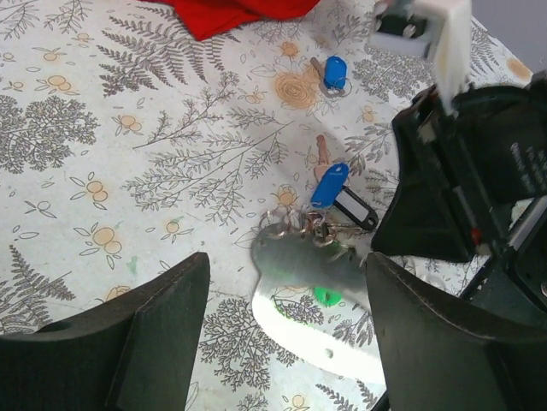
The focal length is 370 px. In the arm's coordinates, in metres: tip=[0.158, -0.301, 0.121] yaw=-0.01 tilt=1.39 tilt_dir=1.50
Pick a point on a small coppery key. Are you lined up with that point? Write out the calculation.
Small coppery key: at (322, 154)
Where the gripper would land if it went straight down: (235, 315)
Gap right in the image: about 0.066 m
Gap up in the image: about 0.146 m
Image right, in the arm's axes = (cos(yaw), sin(yaw)) = (cos(-0.01), sin(-0.01)) = (1.000, -0.010)
Image up, in the arm's axes = (-sin(yaw), cos(yaw)) = (0.010, 1.000)
Move = gap right * image right + gap up * image up = 0.066 * (1.000, -0.010) + 0.146 * (0.010, 1.000) = (0.067, 0.145) m
Target = tip + move = (0.158, -0.301) + (0.067, 0.145) = (0.225, -0.156) m
Length of the move = sqrt(0.067^2 + 0.145^2) = 0.160 m
Lined up (within 0.02 m)? 0.160 >= 0.02, so no
